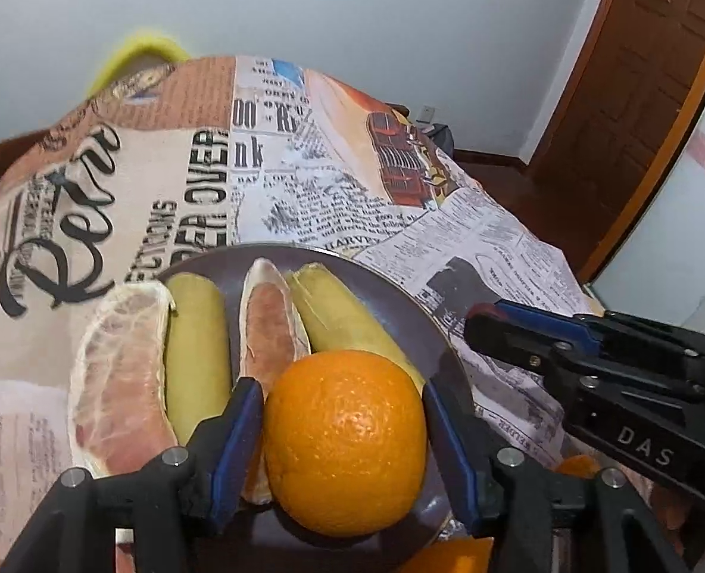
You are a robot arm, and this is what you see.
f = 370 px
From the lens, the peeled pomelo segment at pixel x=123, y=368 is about 123 millimeters away.
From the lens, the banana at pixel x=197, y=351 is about 144 millimeters away.
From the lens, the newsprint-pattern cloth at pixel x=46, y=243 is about 213 millimeters away.
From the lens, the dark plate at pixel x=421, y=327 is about 207 millimeters away.
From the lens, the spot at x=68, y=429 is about 106 millimeters away.
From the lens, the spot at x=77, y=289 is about 193 millimeters away.
